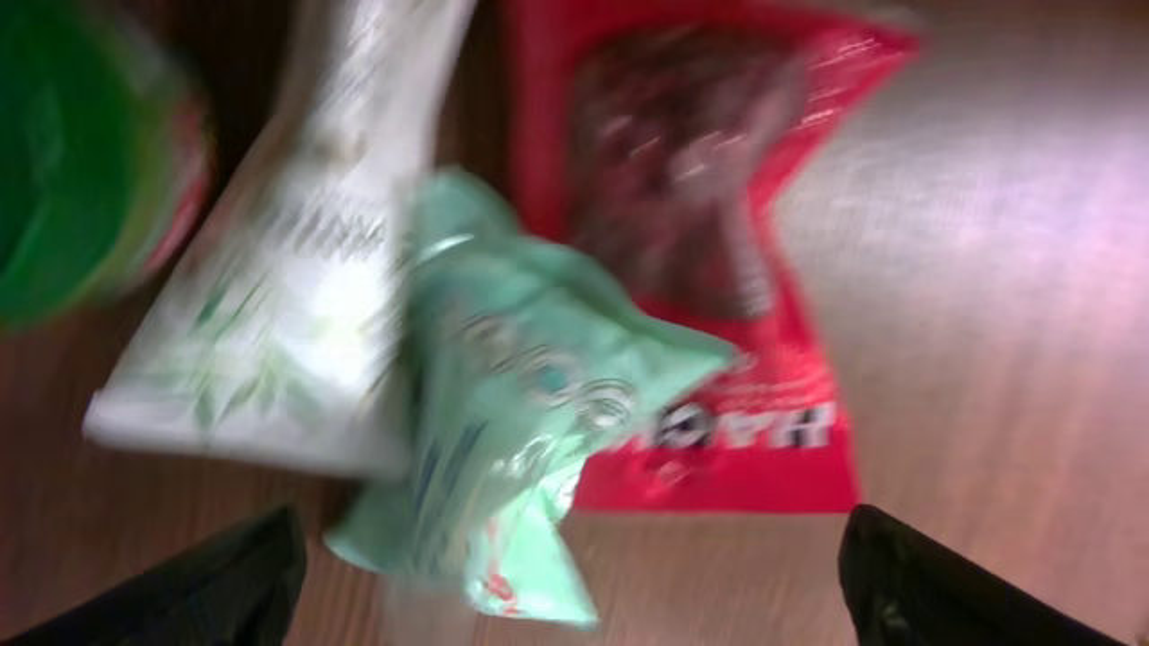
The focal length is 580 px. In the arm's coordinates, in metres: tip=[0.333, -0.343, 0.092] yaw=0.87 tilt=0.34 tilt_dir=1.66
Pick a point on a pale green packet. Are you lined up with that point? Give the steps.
Pale green packet: at (552, 366)
Where the gripper would land: (524, 434)
Gap right in the image: about 0.007 m
Gap up in the image: about 0.015 m
Image right, in the arm's axes = (cos(yaw), sin(yaw)) = (cos(0.87), sin(0.87)) = (0.645, 0.764)
Image up, in the arm's axes = (-sin(yaw), cos(yaw)) = (-0.764, 0.645)
Move = gap right * image right + gap up * image up = 0.007 * (0.645, 0.764) + 0.015 * (-0.764, 0.645) = (-0.007, 0.015) m
Target = tip + move = (0.333, -0.343) + (-0.007, 0.015) = (0.326, -0.328) m
Length of the move = sqrt((-0.007)^2 + 0.015^2) = 0.017 m
Lined up (within 0.02 m)? 0.017 < 0.02, so yes
